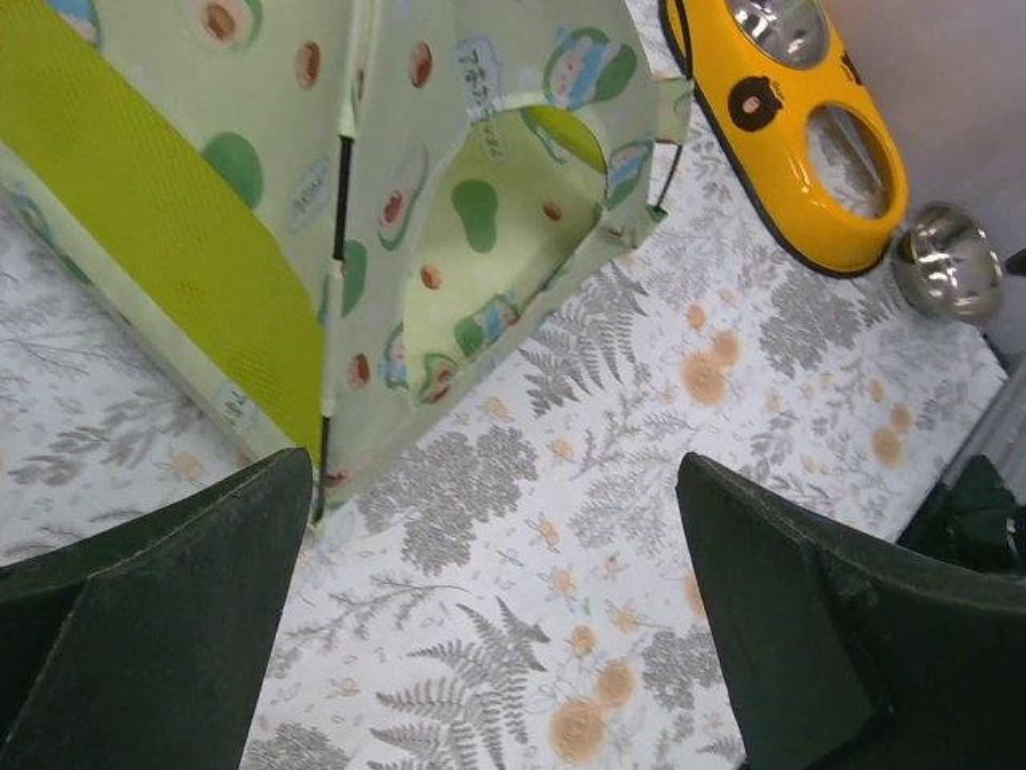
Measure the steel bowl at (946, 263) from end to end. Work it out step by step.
Actual span ~ 13.1 cm
Endpoints: (909, 231), (996, 317)
Span in the image = sqrt((996 - 909)**2 + (317 - 231)**2) = 122 px
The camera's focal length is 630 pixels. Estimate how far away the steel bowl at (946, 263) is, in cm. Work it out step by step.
Distance = focal length * actual span / span in the image = 630 * 13.1 / 122 = 67.6 cm
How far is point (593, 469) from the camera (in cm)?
47.3
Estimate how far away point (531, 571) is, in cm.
43.5
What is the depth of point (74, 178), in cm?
31.2
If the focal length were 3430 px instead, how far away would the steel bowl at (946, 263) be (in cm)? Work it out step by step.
Distance = focal length * actual span / span in the image = 3430 * 13.1 / 122 = 368.3 cm
